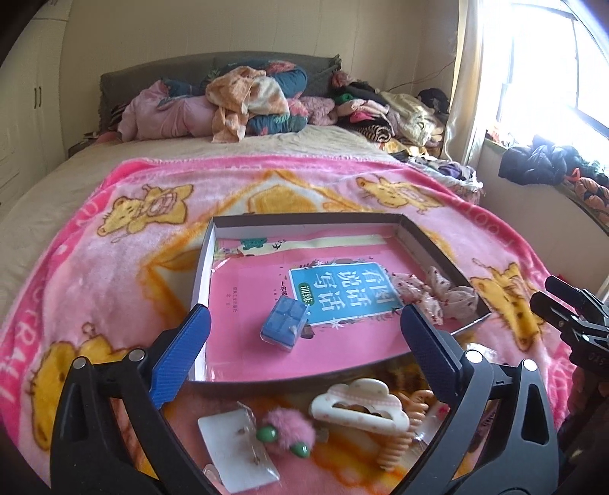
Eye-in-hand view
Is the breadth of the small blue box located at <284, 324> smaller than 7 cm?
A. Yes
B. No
A
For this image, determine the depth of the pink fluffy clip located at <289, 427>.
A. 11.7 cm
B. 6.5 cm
A
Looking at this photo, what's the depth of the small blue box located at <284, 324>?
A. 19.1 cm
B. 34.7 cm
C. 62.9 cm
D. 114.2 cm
A
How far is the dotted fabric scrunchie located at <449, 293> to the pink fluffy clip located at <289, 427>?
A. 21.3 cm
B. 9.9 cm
A
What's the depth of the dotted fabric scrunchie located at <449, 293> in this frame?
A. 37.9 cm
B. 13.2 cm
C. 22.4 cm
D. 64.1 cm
C
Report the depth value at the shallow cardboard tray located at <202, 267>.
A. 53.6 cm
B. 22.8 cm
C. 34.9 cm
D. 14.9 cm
B
